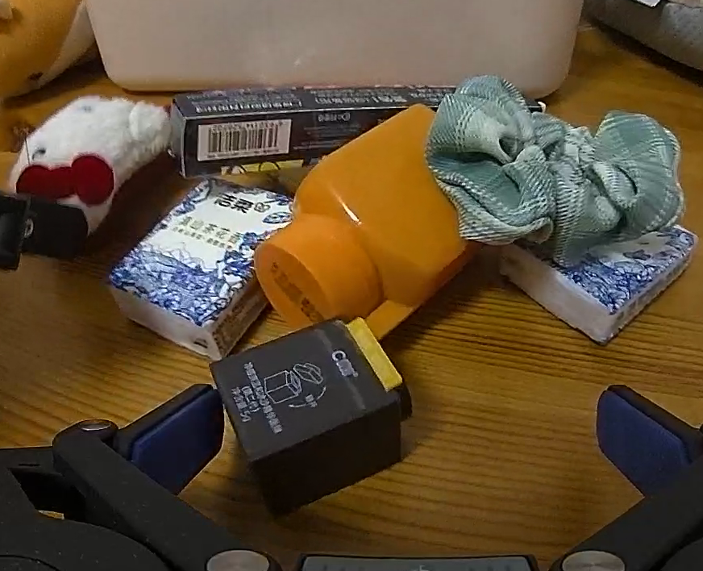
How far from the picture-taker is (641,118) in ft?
0.61

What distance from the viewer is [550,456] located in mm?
159

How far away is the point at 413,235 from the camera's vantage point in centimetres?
17.2

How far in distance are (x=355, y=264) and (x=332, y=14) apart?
16.0cm

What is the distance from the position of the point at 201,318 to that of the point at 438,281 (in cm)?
7.1

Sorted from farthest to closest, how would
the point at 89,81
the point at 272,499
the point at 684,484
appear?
the point at 89,81, the point at 272,499, the point at 684,484

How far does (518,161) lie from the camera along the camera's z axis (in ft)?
0.53

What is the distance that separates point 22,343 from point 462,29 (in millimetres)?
235

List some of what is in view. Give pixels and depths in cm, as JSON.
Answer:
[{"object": "small black box", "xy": [314, 425], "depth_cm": 13.6}]

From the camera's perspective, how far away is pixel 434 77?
289mm

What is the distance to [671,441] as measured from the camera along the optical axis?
0.09 meters

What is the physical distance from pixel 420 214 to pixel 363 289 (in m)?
0.03

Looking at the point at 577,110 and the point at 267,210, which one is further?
the point at 577,110

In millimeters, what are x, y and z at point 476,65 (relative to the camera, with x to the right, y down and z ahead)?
(60, -109, 280)

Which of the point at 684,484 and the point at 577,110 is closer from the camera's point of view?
the point at 684,484

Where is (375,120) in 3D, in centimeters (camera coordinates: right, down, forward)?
(0.8, -6.2, 22.2)

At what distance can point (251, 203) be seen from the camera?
0.696ft

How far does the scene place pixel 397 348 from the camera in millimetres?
191
